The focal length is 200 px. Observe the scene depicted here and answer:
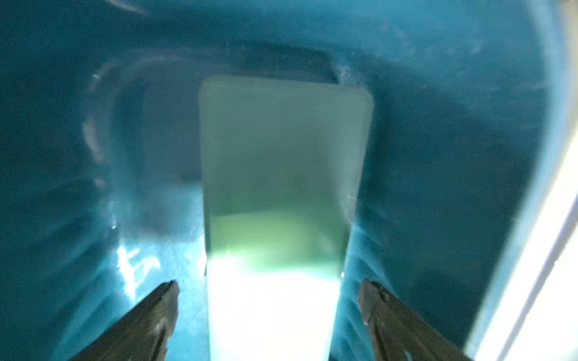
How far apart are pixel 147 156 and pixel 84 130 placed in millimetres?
26

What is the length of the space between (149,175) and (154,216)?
0.02 meters

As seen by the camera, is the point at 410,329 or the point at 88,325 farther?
the point at 88,325

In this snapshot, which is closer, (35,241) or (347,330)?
(35,241)

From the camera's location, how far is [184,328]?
5.14 inches

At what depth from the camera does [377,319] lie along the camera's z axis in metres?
0.09

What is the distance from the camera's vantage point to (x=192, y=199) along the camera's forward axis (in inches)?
4.25

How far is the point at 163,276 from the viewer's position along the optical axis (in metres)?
0.12

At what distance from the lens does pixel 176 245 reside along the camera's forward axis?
11.4 cm

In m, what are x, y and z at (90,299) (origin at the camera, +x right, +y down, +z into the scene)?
(-0.095, 0.059, 0.104)

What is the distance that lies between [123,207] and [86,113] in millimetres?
44

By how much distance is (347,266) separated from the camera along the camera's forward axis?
129mm

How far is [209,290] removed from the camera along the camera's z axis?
0.10 metres

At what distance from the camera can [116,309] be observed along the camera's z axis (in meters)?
0.12

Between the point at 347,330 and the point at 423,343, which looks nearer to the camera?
the point at 423,343

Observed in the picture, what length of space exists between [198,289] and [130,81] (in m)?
0.11

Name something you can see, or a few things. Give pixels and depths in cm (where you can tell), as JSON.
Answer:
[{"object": "dark green pencil case", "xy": [282, 149]}, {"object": "teal tub", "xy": [94, 125], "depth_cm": 9.1}]

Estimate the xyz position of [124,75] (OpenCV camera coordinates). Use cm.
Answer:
(-6.5, -4.2, 8.8)
